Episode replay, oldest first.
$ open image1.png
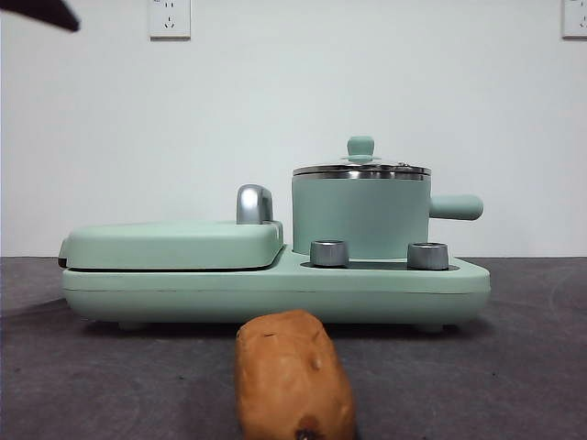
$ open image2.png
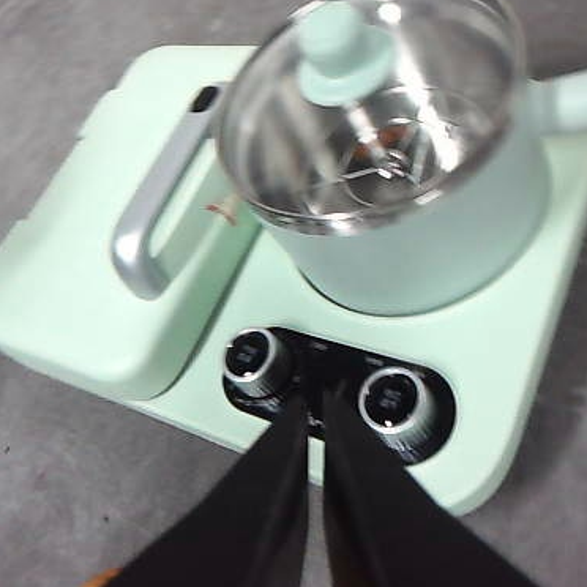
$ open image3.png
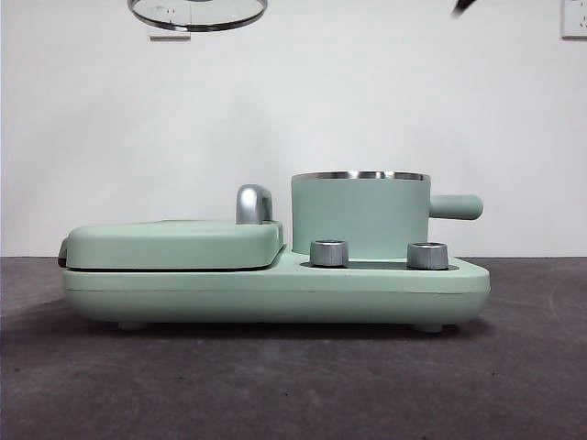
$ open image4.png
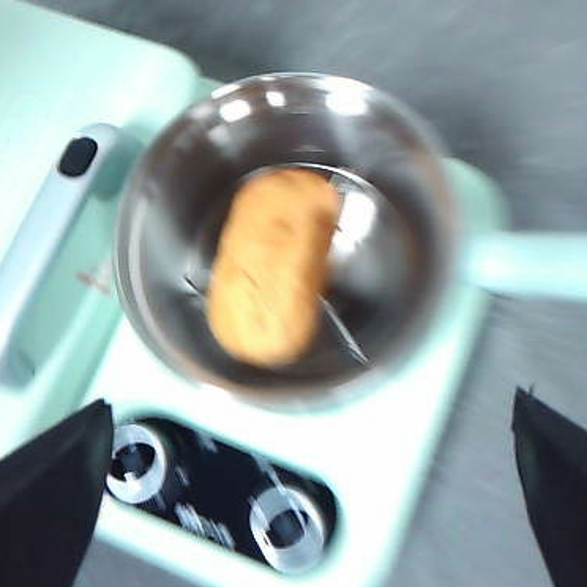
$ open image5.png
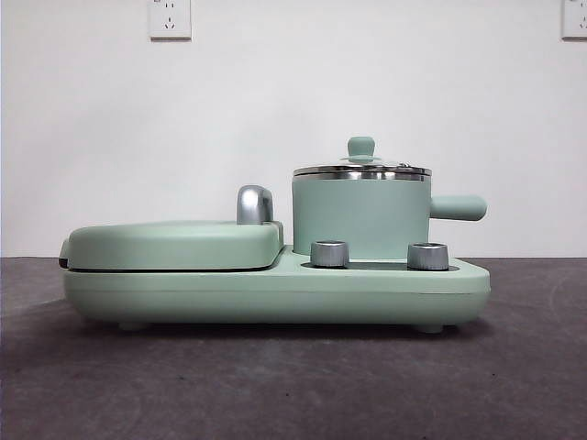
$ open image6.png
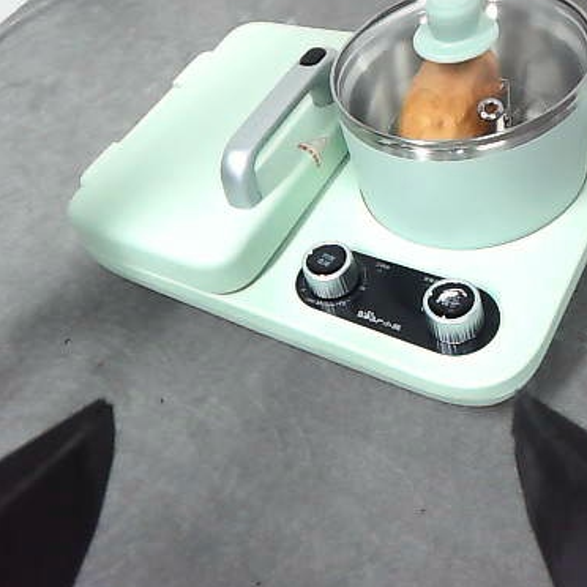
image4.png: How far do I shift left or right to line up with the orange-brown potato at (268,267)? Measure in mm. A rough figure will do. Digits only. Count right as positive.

-19

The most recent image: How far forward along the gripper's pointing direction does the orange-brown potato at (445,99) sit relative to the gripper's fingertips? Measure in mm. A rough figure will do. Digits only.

323

